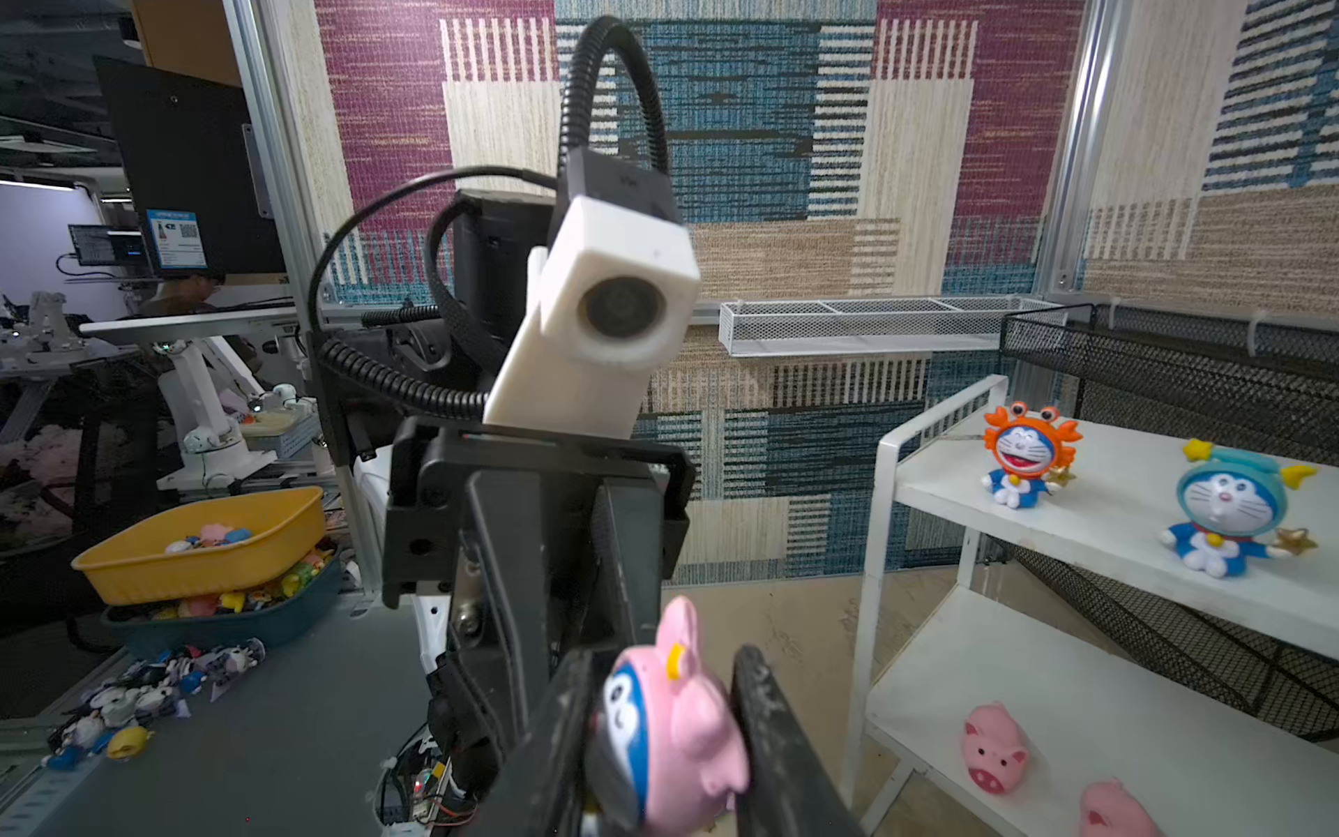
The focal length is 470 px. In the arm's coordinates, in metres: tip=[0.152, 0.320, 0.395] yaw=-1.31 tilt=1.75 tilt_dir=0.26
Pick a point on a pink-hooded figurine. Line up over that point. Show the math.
Pink-hooded figurine: at (676, 742)
Spot straight below the gripper: (657, 681)
Offset right in the picture: about 0.004 m
Offset up in the picture: about -0.021 m
Picture right, in the arm's axes = (cos(yaw), sin(yaw)) = (cos(-1.31), sin(-1.31)) = (0.258, -0.966)
Picture up, in the arm's axes = (-sin(yaw), cos(yaw)) = (0.966, 0.258)
Move = offset right * picture right + offset up * picture up = 0.004 * (0.258, -0.966) + (-0.021) * (0.966, 0.258) = (-0.019, -0.009) m
Goal = tip + move = (0.152, 0.320) + (-0.019, -0.009) = (0.133, 0.311) m
Distance to move = sqrt((-0.019)^2 + (-0.009)^2) = 0.021 m
Lined up already (within 0.02 m)? 0.021 >= 0.02, so no
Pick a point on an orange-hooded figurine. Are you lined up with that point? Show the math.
Orange-hooded figurine: at (1025, 440)
Spot straight below the gripper: (657, 681)
Offset right in the picture: about 0.185 m
Offset up in the picture: about 0.146 m
Picture right, in the arm's axes = (cos(yaw), sin(yaw)) = (cos(-1.31), sin(-1.31)) = (0.258, -0.966)
Picture up, in the arm's axes = (-sin(yaw), cos(yaw)) = (0.966, 0.258)
Move = offset right * picture right + offset up * picture up = 0.185 * (0.258, -0.966) + 0.146 * (0.966, 0.258) = (0.189, -0.141) m
Goal = tip + move = (0.152, 0.320) + (0.189, -0.141) = (0.341, 0.179) m
Distance to move = sqrt(0.189^2 + (-0.141)^2) = 0.236 m
Lined up (within 0.02 m)? 0.236 >= 0.02, so no
